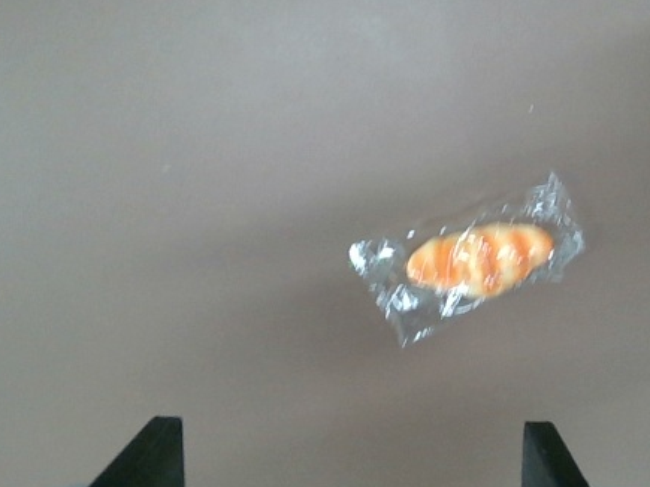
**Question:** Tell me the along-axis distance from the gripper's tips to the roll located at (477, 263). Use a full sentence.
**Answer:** Ignoring sideways offset, the roll located at (477, 263) is ahead of the fingertips along the gripper's axis by 36 cm.

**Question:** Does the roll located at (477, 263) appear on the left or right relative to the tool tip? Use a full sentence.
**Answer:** For alignment with the roll located at (477, 263), the direction of travel is right.

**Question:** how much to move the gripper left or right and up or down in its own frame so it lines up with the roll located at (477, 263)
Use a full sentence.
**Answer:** To line the gripper up with the roll located at (477, 263) in its own frame, it should move 9 cm to the right and 5 cm down.

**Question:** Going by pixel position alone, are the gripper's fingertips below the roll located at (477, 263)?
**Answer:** Yes.

